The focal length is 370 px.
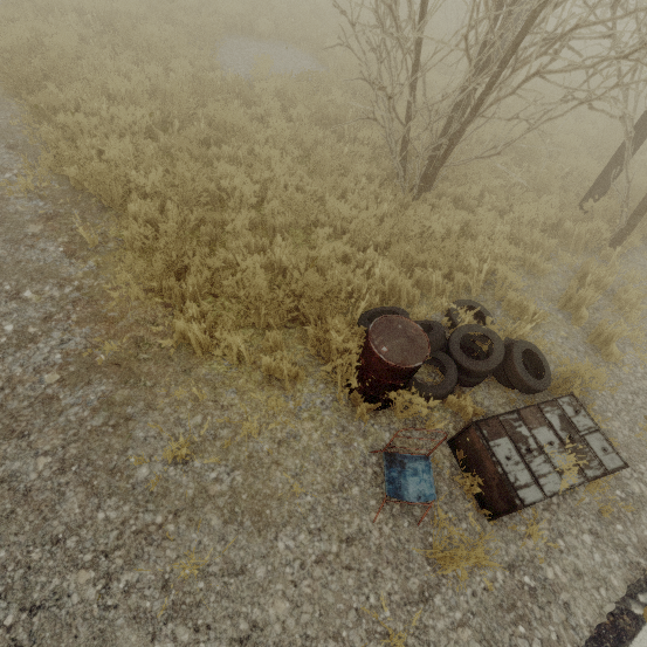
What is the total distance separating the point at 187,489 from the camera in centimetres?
311

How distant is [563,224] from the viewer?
6.91 metres

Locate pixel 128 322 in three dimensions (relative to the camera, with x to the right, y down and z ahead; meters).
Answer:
(-2.20, -0.01, 4.20)

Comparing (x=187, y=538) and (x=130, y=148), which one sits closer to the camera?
(x=187, y=538)

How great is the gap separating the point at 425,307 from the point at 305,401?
77.6 inches

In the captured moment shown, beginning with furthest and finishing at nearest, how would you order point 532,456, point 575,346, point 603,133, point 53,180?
1. point 603,133
2. point 53,180
3. point 575,346
4. point 532,456

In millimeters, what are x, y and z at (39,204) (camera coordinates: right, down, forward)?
(-3870, -1625, 5059)

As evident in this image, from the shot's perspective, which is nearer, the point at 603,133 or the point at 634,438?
the point at 634,438

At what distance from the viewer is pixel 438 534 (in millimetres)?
3044

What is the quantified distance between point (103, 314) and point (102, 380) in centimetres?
89

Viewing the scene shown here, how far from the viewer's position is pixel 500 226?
6283 mm

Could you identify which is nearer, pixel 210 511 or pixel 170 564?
pixel 170 564

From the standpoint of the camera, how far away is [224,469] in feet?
10.7

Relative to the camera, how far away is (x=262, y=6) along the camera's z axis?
1079 centimetres

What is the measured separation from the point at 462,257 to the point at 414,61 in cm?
273

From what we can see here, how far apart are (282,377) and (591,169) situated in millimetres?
8055

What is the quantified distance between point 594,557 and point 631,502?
81cm

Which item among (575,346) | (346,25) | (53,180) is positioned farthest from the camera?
(346,25)

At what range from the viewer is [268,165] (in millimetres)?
6105

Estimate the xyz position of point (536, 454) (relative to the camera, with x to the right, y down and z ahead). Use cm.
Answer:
(188, 116, 333)

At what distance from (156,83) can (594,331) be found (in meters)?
8.57

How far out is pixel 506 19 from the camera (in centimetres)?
455

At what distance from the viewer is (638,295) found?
5714 mm
